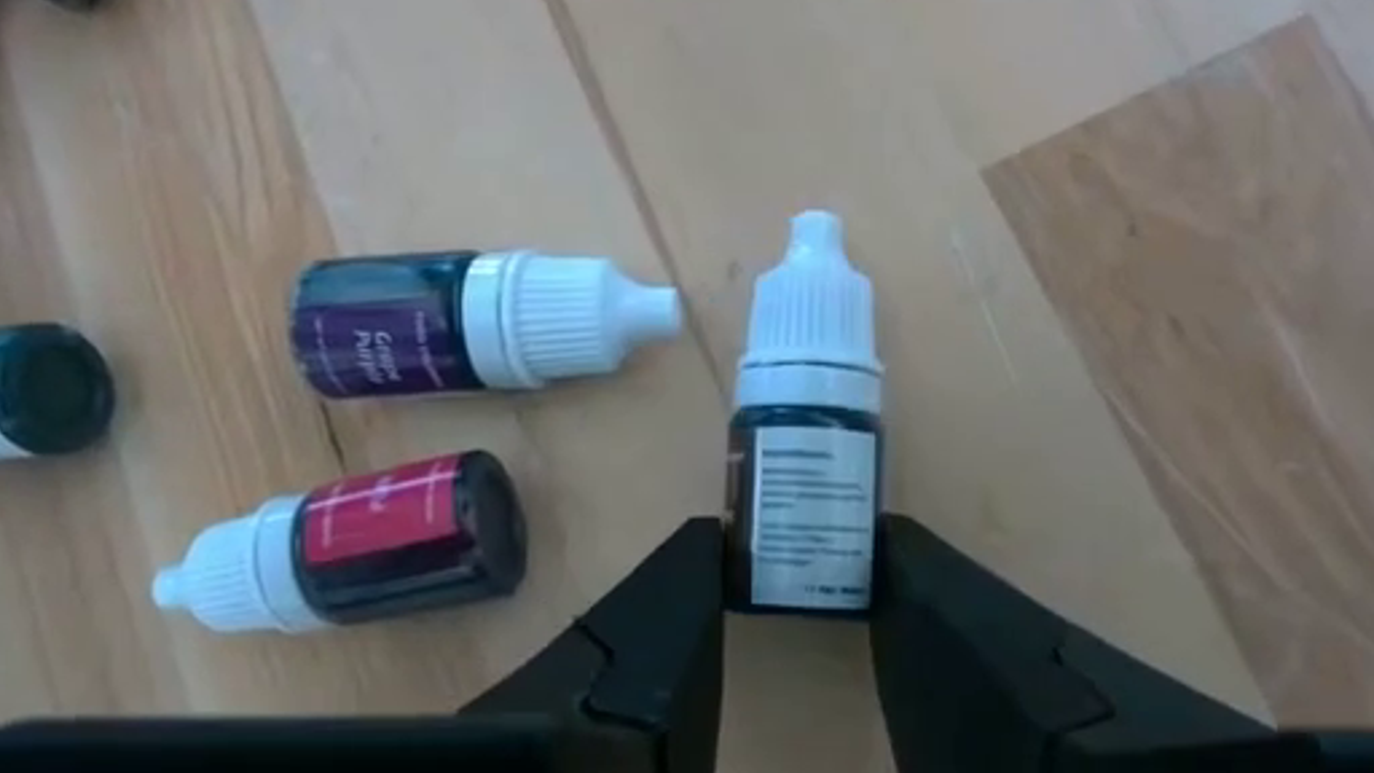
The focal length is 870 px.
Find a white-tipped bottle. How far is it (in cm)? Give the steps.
Location: (806, 425)
Opposite edges: (798, 611), (814, 211)
Size in pixels = √((814 − 798)² + (611 − 211)²) = 400 px
Physical size ≈ 4.7 cm
Depth = focal length × physical size / size in pixels = 870 × 4.7 / 400 = 10.2 cm
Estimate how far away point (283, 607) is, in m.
0.107
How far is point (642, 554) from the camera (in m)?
0.116
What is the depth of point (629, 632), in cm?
7.3
